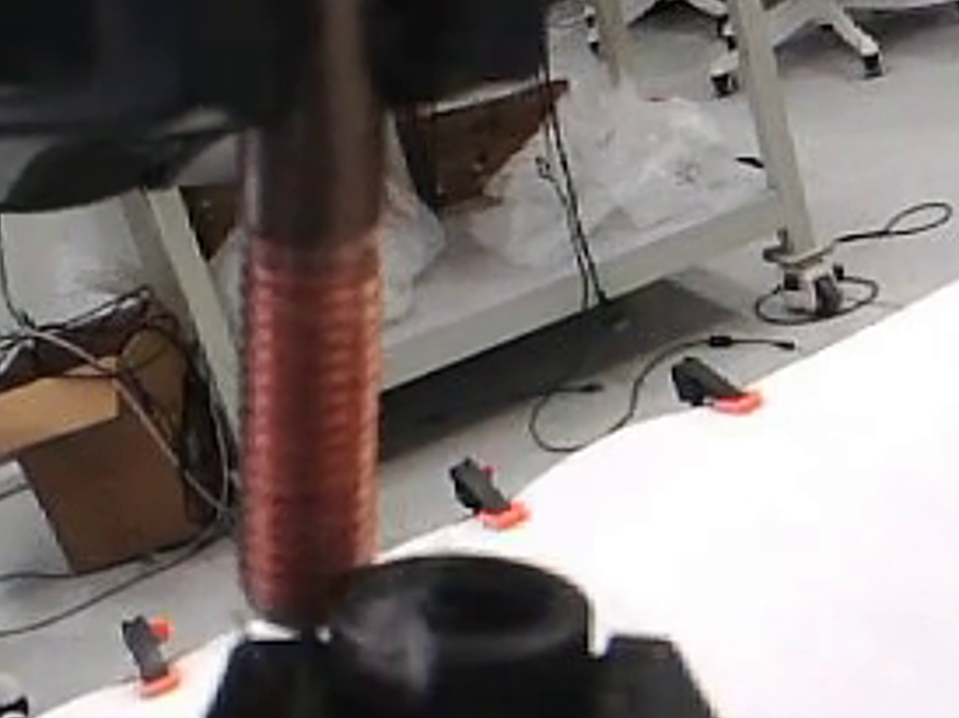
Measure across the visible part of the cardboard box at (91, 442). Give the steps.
Physical span ≈ 33.6 cm
Edge pixels: (70, 355), (121, 563)
Span in the image = sqrt((121 - 70)^2 + (563 - 355)^2) = 214 px
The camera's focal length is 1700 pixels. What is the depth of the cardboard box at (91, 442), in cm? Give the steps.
Distance from the camera = focal length * physical span / span in the image = 1700 * 33.6 / 214 = 266.9 cm
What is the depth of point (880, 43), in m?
4.176
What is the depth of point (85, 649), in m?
2.461
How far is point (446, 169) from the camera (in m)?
3.153
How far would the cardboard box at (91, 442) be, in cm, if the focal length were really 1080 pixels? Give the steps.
Distance from the camera = focal length * physical span / span in the image = 1080 * 33.6 / 214 = 169.6 cm
